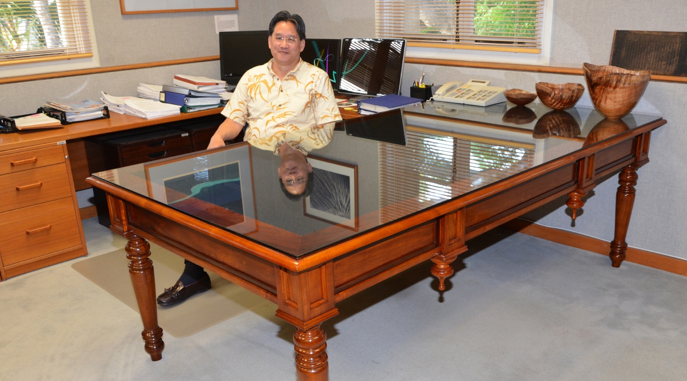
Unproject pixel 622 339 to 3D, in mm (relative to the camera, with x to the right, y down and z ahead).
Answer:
(1065, 571, 2168)

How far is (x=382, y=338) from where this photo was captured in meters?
2.25

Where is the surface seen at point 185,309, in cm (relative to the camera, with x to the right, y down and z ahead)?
(-71, 54, 254)

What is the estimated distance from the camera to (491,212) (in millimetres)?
1717

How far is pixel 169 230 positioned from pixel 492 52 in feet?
6.84

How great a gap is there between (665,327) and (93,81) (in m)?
3.32

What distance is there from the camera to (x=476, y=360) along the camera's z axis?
2076 millimetres

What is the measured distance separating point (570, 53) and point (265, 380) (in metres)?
2.06

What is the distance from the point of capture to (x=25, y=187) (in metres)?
2.82

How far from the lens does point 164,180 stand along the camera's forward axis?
68.6 inches

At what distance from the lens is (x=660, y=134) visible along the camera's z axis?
8.45 feet

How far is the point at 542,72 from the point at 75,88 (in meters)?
2.69

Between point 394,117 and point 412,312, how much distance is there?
87 cm

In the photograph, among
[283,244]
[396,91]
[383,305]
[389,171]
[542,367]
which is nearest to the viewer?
[283,244]

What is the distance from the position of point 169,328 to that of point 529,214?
1993mm

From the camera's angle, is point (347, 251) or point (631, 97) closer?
point (347, 251)

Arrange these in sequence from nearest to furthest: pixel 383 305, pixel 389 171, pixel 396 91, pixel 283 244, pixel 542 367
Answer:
pixel 283 244, pixel 389 171, pixel 542 367, pixel 383 305, pixel 396 91

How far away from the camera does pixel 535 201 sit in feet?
6.16

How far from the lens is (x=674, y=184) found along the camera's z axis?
2604 millimetres

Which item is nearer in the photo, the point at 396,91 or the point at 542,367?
the point at 542,367

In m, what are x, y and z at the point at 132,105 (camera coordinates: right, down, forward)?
(-1.22, -0.49, 3.28)

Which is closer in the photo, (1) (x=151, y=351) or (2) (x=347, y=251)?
(2) (x=347, y=251)

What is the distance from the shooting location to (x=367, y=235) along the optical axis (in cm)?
129
